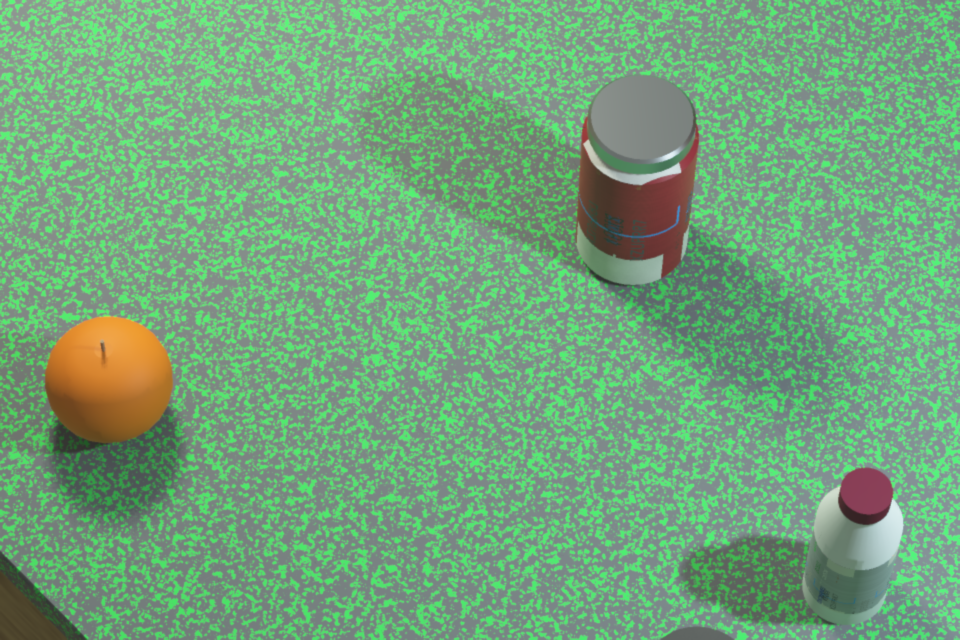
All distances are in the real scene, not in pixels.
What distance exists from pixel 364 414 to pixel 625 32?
33.6cm

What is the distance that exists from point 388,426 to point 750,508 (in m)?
0.227

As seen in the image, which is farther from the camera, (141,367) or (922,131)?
(922,131)

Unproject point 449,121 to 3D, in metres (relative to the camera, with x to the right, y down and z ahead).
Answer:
(-0.020, -0.129, 2.094)

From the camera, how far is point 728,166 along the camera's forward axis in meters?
2.078

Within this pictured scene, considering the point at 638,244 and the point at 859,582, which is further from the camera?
the point at 638,244

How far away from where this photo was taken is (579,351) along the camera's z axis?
6.579 feet

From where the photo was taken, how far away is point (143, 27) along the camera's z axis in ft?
6.992

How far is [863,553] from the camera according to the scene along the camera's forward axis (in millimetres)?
1834

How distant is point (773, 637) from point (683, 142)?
0.979 feet

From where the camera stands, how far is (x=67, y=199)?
206.1cm

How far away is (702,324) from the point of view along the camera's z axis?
6.614 feet

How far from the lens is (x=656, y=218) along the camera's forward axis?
1.961 m

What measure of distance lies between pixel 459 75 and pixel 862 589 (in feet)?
1.522

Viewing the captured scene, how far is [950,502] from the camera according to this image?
1.952 metres

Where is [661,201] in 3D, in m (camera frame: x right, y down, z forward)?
(0.110, -0.072, 1.946)
